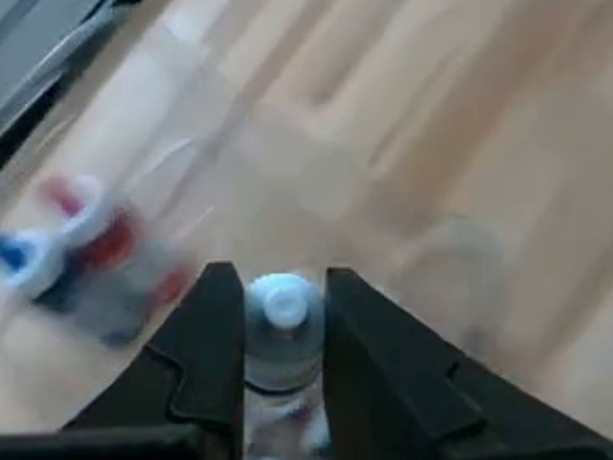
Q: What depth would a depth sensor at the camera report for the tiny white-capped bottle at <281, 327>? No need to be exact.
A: 11 cm
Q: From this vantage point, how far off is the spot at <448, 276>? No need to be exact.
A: 36 cm
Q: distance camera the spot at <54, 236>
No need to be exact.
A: 31 cm
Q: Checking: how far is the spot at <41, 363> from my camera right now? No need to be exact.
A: 39 cm
